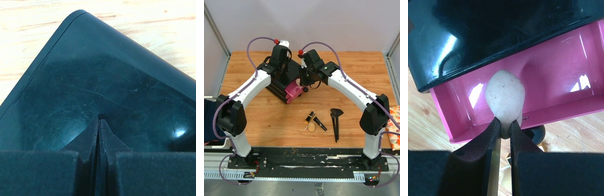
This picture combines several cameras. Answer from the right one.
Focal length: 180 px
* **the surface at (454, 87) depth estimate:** 204 mm
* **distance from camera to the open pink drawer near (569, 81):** 180 mm
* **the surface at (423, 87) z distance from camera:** 164 mm
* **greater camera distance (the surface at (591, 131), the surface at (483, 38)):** the surface at (591, 131)
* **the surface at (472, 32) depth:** 138 mm
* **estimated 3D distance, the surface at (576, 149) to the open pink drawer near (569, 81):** 186 mm
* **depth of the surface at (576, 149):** 314 mm
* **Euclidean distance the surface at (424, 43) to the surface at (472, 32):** 46 mm
